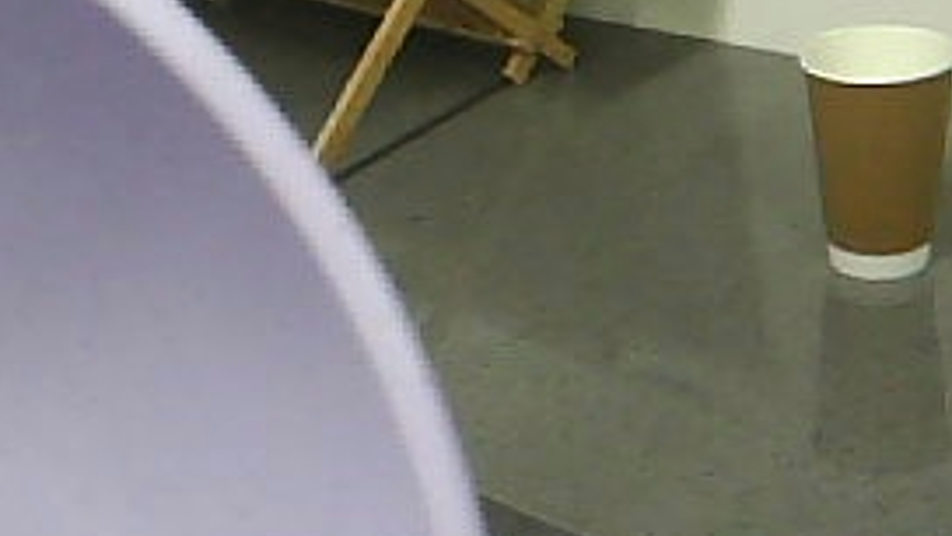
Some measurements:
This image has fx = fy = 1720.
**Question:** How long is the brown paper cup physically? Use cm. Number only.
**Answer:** 14.7

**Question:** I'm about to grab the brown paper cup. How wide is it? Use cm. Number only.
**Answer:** 6.9

